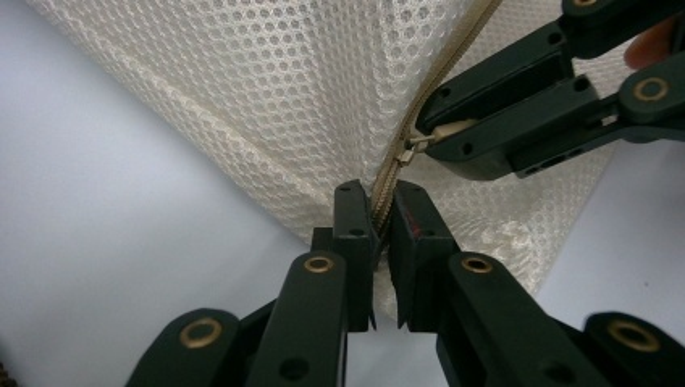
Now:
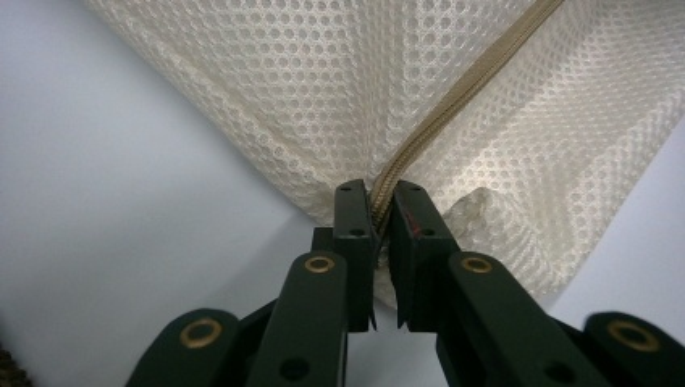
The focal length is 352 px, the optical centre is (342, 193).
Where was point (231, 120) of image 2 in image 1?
[220, 141]
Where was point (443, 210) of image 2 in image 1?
hidden
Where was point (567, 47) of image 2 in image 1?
hidden
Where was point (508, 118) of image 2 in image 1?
hidden
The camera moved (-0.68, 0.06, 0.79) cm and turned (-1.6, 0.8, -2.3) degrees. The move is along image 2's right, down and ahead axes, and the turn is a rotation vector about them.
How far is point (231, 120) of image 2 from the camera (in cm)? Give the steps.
In image 1: (220, 141)
Lens distortion: small
Without the rotation = (220, 141) rotated by (1.6, -0.8, 2.3) degrees = (216, 126)
Disparity in x = 216 - 231 = -15 px
Pixels from centre = 216 - 342 = -126 px
Depth = (focal length × move right - pixels from centre × move ahead) / disparity = (352 × (-0.68) - (-126) × 0.79) / (-15) = (-239.36 - (-99.54)) / (-15) = -139.82 / (-15) = 9.3 cm
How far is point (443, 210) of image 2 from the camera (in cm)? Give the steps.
In image 1: hidden, so can't triangulate
Estimated depth ≈ 10.5 cm
